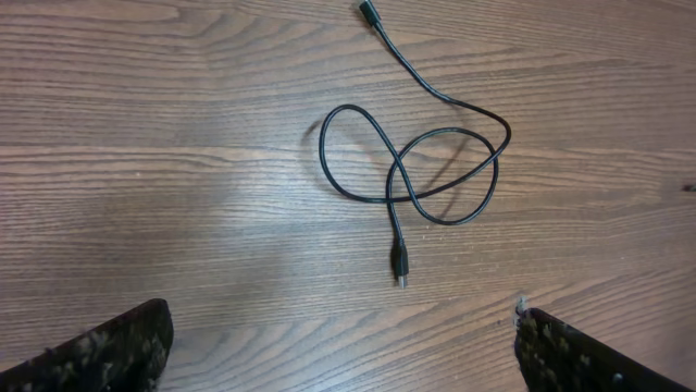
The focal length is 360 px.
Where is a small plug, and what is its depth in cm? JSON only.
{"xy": [399, 254], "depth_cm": 35.3}
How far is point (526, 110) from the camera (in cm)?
41.5
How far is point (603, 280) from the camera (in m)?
0.441
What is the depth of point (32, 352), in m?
0.267
